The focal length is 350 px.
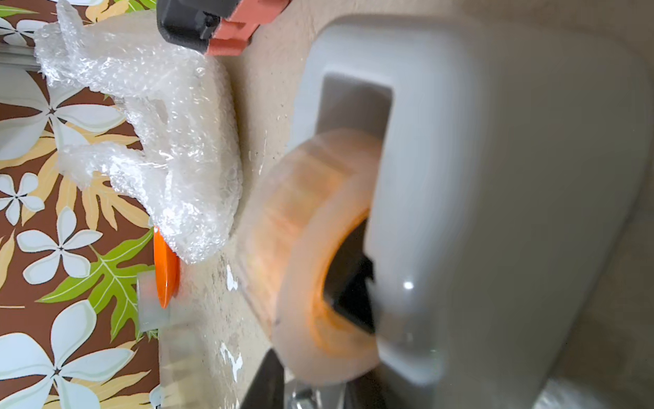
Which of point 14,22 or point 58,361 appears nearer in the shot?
point 14,22

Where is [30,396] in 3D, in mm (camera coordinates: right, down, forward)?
(-590, 352, 705)

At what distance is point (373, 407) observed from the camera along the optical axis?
0.254 feet

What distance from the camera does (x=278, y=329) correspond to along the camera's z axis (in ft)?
0.222

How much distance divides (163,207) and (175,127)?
0.053 meters

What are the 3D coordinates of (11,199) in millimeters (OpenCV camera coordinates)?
(-635, -10, 677)

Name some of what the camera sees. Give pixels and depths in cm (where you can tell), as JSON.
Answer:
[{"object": "tape roll", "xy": [300, 246], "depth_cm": 6.3}, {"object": "grey tape dispenser", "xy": [491, 209]}]

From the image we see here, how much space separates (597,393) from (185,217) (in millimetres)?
211

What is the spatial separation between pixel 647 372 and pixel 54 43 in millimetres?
322

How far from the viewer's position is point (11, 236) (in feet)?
2.232

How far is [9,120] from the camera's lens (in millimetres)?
671

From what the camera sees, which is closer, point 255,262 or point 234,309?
point 255,262

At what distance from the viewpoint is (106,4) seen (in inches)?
20.93

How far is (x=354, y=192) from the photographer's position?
62mm

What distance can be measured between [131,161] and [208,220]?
7.4 centimetres

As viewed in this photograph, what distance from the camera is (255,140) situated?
0.238m

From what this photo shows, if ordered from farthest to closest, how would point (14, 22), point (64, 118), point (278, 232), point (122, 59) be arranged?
point (64, 118) > point (14, 22) > point (122, 59) > point (278, 232)

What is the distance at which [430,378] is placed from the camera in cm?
6.8
